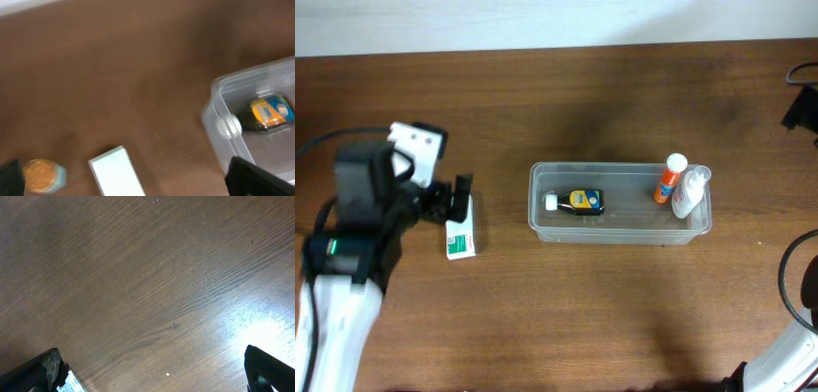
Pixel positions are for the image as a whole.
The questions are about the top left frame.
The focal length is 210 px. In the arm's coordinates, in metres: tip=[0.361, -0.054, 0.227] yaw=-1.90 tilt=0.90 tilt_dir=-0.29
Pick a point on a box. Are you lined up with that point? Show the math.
Box: pixel (116, 175)
Going straight down, the gripper lands at: (133, 186)
Error right in the picture ≈ -0.022 m
Error up in the picture ≈ 0.012 m
Picture right, in the arm's axes = (cos(yaw), sin(yaw)) = (cos(-1.90), sin(-1.90)) = (-0.323, -0.946)
Picture up, in the arm's axes = (-sin(yaw), cos(yaw)) = (0.946, -0.323)
Move = error right × picture right + error up × picture up = -0.022 × (-0.323, -0.946) + 0.012 × (0.946, -0.323) = (0.018, 0.017) m
Goal = tip + move = (0.361, -0.054) + (0.018, 0.017) = (0.379, -0.037) m
Distance to move = √(0.018² + 0.017²) = 0.025 m
Lined up (within 0.02 m)? 0.025 ≥ 0.02, so no
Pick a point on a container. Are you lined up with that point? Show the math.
Container: pixel (214, 118)
Going straight down, the gripper lands at: (133, 186)
Error right in the picture ≈ 0.112 m
Error up in the picture ≈ 0.085 m
Picture right, in the arm's axes = (cos(yaw), sin(yaw)) = (cos(-1.90), sin(-1.90)) = (-0.323, -0.946)
Picture up, in the arm's axes = (-sin(yaw), cos(yaw)) = (0.946, -0.323)
Move = error right × picture right + error up × picture up = 0.112 × (-0.323, -0.946) + 0.085 × (0.946, -0.323) = (0.044, -0.133) m
Goal = tip + move = (0.361, -0.054) + (0.044, -0.133) = (0.405, -0.187) m
Distance to move = √(0.044² + (-0.133)²) = 0.140 m
Lined up (within 0.02 m)? 0.140 ≥ 0.02, so no
